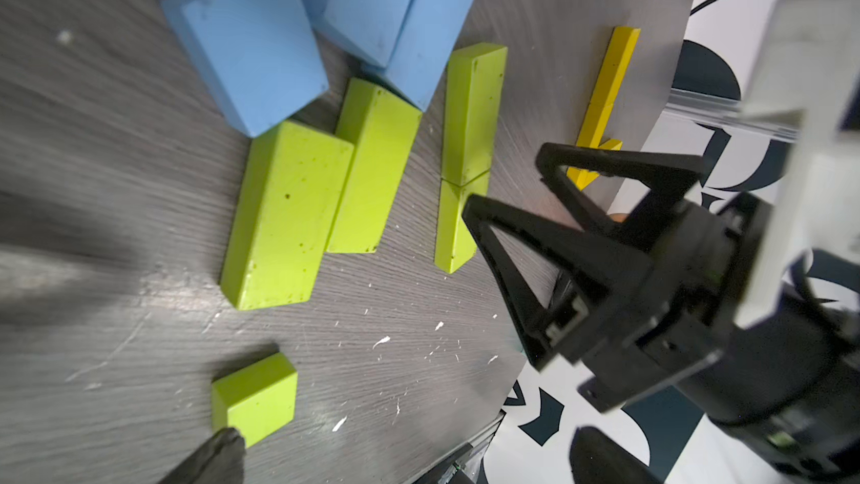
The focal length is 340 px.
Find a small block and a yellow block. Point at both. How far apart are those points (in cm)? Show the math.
Small block: at (295, 175), depth ≈ 10.8 cm
Yellow block: at (455, 249), depth ≈ 21.5 cm
Offset in the image plane ≈ 7.1 cm
Depth offset = 21.5 - 10.8 = 10.7 cm
Total distance = sqrt(offset in the image plane^2 + depth offset^2) = sqrt(7.1^2 + 10.7^2) = 12.8 cm
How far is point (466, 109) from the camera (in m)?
0.164
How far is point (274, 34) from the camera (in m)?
0.088
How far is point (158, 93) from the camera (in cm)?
8.7
